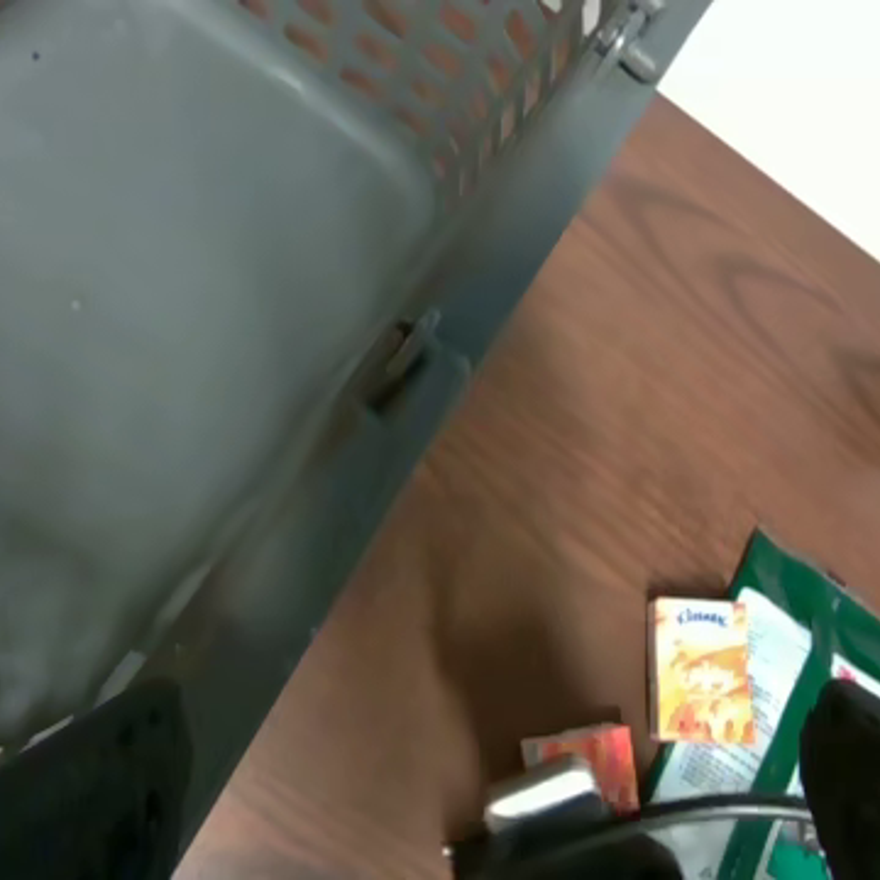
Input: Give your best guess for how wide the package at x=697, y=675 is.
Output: 5cm
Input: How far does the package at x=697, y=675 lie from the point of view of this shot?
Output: 42cm
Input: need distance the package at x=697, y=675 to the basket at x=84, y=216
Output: 39cm
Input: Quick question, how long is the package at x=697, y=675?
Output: 7cm
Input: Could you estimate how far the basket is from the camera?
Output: 38cm
